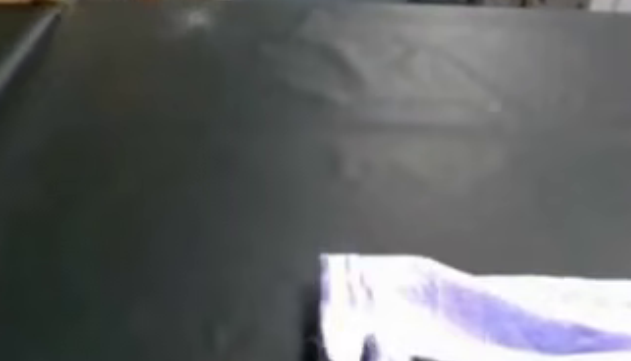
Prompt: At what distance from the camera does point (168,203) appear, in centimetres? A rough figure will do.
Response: 37cm.

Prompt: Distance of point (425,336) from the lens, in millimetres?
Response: 279mm.

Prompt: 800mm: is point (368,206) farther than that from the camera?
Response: No.

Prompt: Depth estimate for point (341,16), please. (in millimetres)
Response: 569mm.

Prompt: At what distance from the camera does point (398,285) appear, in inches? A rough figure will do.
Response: 11in.

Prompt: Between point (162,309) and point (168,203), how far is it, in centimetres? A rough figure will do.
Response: 8cm.

